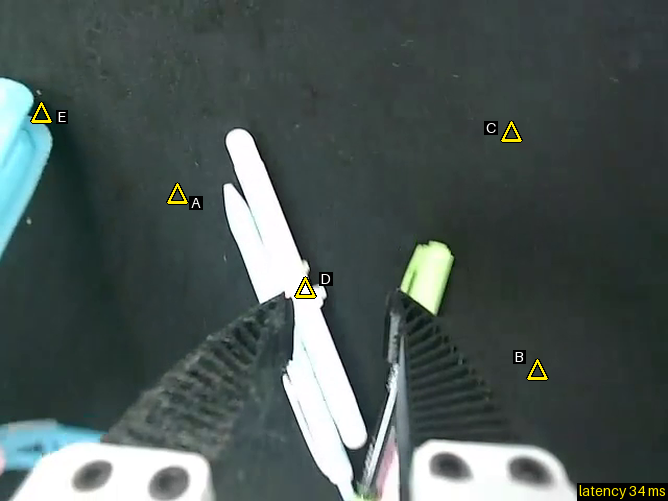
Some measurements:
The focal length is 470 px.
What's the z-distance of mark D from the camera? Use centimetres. around 20.0 cm
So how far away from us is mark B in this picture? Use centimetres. around 20.7 cm
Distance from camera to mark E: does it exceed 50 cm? no
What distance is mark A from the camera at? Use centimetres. around 20.8 cm
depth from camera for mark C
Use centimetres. around 20.5 cm
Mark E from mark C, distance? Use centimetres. around 20.5 cm
